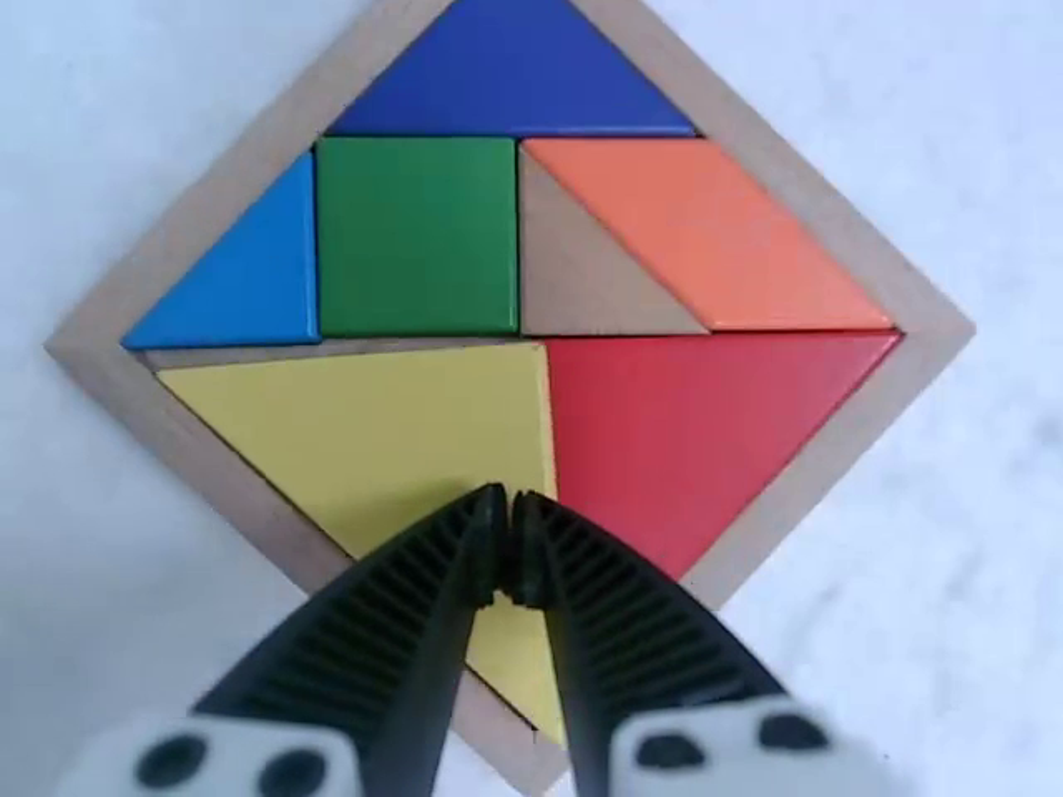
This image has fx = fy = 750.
The camera sees the square wooden tray at a depth of 140 mm.
The green square is approximately 36 mm in width.
In camera coordinates, the dark blue triangle at pixel 505,75 has a depth of 136 mm.
